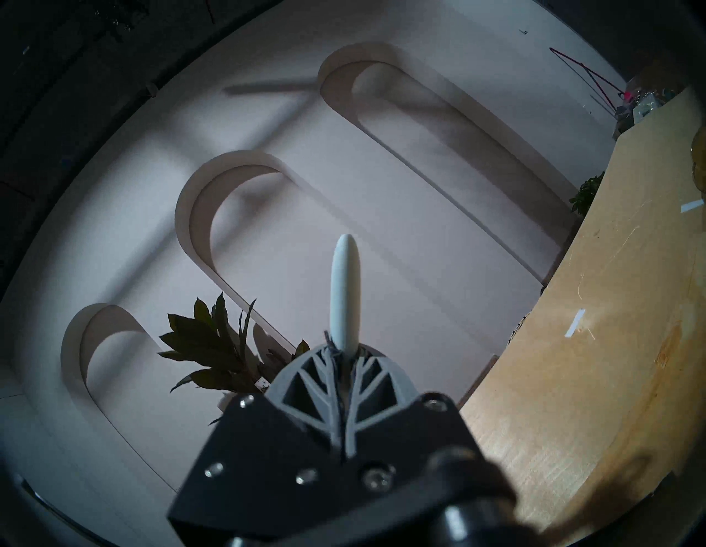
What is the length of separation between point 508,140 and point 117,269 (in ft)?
9.193

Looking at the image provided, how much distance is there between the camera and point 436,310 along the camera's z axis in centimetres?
169.4

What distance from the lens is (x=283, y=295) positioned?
1.693 meters

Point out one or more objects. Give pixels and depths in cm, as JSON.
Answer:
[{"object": "knife", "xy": [345, 290], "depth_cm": 10.8}]

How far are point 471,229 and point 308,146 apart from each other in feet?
3.706

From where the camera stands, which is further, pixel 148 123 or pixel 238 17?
pixel 238 17

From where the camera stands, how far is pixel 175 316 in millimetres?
1115

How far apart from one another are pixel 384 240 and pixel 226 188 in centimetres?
113.8

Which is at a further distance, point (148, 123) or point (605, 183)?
point (148, 123)

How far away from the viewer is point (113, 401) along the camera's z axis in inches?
59.84

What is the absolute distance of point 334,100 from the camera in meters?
1.924

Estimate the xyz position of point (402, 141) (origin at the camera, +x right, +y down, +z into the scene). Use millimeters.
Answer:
(406, -945, 1886)

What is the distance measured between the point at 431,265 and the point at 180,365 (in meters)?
1.668

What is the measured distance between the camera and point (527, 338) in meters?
0.366

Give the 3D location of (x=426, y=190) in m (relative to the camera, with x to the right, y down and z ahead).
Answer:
(0.490, -0.496, 1.618)

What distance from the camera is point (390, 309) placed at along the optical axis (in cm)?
169.4

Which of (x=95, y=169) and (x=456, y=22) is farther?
(x=456, y=22)

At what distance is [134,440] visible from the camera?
4.881ft
